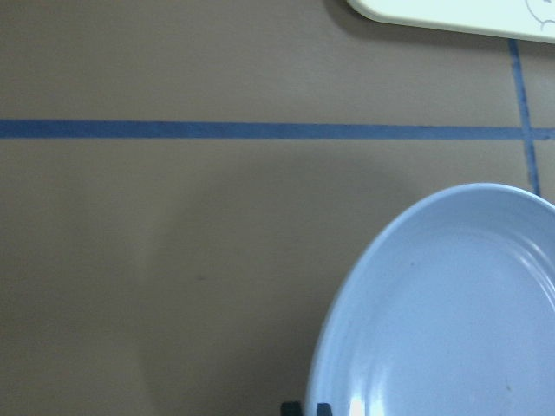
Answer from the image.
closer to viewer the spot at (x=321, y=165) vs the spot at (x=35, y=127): The spot at (x=35, y=127)
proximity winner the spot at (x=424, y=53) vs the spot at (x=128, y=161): The spot at (x=128, y=161)
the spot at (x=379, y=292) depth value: 0.20 m
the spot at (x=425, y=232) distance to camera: 0.20 m
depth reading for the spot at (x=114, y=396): 0.20 m
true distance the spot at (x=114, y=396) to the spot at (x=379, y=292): 0.14 m
